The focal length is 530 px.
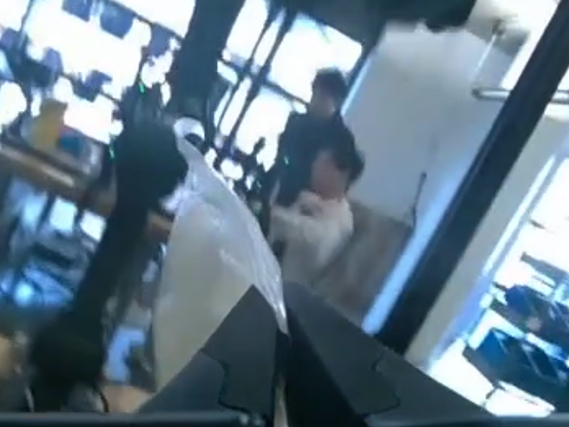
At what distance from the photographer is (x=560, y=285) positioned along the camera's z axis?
463.7 cm

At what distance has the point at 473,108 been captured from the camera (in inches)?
178.56

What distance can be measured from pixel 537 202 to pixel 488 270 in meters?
0.682

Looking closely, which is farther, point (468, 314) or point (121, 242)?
point (468, 314)

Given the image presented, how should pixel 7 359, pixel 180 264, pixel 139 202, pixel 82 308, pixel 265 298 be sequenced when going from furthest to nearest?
1. pixel 7 359
2. pixel 82 308
3. pixel 139 202
4. pixel 180 264
5. pixel 265 298

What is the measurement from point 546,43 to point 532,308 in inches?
172.26

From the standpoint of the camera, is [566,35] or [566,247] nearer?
[566,35]

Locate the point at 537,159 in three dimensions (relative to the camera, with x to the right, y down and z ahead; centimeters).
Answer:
(200.2, -43.1, 442.5)

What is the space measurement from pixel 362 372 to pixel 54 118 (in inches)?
90.53

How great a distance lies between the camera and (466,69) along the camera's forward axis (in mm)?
4492

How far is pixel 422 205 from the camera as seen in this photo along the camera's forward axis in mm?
4687

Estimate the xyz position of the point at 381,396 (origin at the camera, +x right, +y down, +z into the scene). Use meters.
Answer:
(0.011, 0.021, 0.063)

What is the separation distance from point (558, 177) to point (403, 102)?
1.374 metres

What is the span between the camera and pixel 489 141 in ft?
2.109

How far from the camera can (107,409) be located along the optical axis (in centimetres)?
71.9

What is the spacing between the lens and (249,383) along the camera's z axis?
6.4 centimetres

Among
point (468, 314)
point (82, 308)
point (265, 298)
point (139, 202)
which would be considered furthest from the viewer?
point (468, 314)

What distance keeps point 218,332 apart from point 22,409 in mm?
656

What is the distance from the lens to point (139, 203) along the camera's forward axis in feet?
1.817

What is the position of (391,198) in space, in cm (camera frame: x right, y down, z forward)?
(90.4, -12.6, 466.5)

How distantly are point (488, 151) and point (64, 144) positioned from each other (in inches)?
73.93

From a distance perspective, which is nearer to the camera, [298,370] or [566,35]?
[298,370]

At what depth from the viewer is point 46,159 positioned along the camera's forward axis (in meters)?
1.941
